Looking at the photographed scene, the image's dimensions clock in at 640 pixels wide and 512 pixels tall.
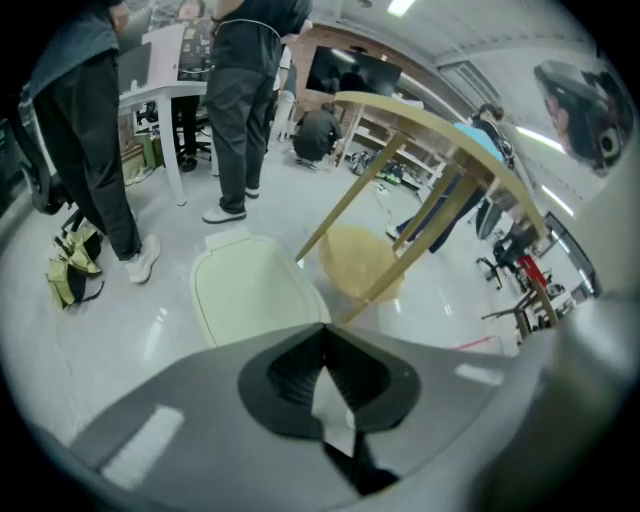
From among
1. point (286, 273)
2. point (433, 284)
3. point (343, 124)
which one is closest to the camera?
point (286, 273)

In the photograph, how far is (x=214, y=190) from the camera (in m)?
0.989

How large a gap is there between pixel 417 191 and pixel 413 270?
8.327 ft

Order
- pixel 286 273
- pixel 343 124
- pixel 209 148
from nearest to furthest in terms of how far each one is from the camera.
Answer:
pixel 286 273
pixel 209 148
pixel 343 124

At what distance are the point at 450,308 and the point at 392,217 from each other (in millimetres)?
1117

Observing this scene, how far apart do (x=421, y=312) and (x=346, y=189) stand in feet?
4.698

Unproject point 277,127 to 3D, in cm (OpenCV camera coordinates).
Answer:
(-59.9, -164.1, 167.0)

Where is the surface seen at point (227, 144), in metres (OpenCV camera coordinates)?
(-0.418, -0.463, 0.525)

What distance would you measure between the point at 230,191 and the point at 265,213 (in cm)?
31.1

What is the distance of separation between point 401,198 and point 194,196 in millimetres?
2647

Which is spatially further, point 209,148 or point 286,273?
point 209,148

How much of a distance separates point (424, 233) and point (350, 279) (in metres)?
0.268

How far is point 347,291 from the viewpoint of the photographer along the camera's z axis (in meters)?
0.450

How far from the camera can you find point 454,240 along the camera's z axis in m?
1.930

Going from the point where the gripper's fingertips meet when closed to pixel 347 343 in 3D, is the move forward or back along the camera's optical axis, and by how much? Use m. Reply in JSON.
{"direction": "back", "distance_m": 0.030}

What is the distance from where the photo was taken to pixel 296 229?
0.979 m

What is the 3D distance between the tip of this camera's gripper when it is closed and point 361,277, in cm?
41.6

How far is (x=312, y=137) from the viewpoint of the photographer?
1437mm

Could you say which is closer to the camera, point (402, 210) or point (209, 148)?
point (209, 148)

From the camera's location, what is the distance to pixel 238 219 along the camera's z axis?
0.868m

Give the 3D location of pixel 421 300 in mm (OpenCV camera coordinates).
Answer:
(686, 357, 901)

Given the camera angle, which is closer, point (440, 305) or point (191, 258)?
point (191, 258)

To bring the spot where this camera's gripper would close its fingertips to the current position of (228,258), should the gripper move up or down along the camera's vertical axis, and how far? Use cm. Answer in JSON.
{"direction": "up", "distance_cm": 3.3}

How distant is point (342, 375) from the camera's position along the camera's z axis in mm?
82

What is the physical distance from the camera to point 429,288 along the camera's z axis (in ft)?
3.305

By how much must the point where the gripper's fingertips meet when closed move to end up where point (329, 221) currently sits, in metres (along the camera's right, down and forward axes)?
(0.020, -0.154, 0.436)

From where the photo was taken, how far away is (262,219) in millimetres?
944
